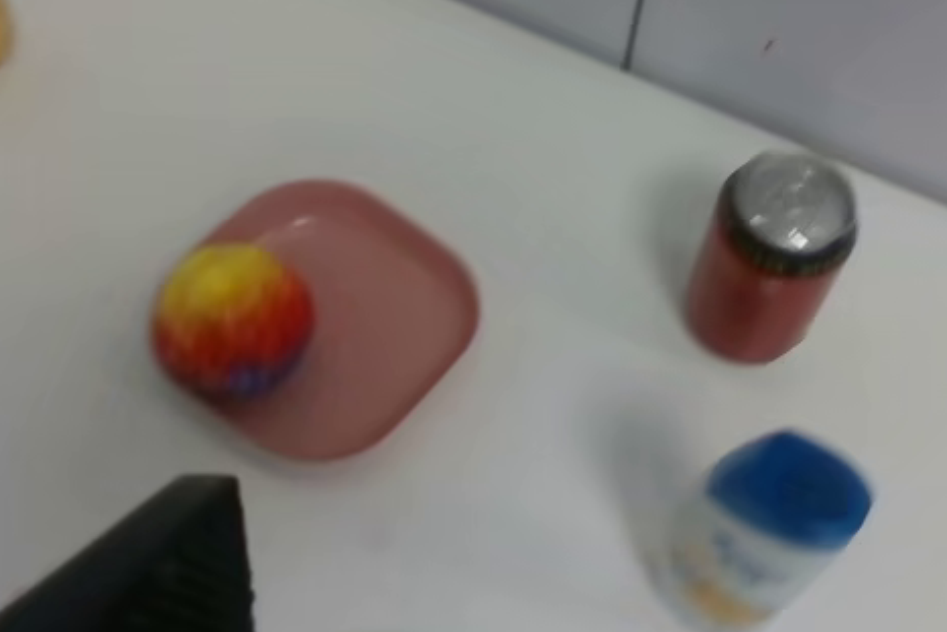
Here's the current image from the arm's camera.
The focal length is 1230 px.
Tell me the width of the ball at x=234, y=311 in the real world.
It measures about 66 mm.

